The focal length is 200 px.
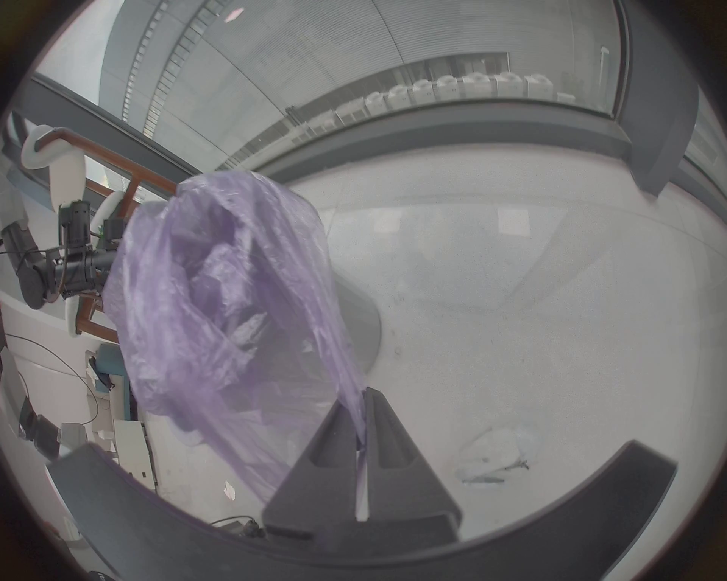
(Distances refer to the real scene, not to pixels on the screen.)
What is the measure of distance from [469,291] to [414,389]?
0.15m

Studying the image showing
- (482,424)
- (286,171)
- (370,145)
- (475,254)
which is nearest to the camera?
(482,424)

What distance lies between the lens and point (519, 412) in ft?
0.57

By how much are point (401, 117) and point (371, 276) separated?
14.00 inches

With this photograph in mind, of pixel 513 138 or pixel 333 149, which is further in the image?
pixel 333 149

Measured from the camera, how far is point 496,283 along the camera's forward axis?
234mm

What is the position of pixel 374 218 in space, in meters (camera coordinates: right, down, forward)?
(0.023, -0.138, 0.360)

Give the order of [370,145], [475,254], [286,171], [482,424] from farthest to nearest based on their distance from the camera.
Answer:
[286,171] > [370,145] > [475,254] > [482,424]

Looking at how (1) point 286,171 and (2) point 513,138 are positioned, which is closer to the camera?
(2) point 513,138

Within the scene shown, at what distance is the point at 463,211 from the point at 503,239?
7.8 cm

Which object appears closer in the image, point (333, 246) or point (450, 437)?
point (450, 437)

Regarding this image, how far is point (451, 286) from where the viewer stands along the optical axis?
10.41 inches

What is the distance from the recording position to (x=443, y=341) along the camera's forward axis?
24.8cm

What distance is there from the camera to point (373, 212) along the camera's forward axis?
364 millimetres

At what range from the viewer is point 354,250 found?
36.0 cm

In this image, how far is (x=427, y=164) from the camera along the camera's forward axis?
1.107ft

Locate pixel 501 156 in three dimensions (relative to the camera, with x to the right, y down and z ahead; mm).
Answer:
(256, -247, 270)

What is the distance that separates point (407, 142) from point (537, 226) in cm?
30.2

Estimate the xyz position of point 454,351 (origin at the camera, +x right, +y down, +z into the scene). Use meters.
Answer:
(0.121, 0.080, 0.238)

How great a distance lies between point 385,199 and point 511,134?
28.3 cm

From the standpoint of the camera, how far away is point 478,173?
285 mm

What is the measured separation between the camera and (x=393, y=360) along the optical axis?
0.27m

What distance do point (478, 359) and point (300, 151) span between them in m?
0.64
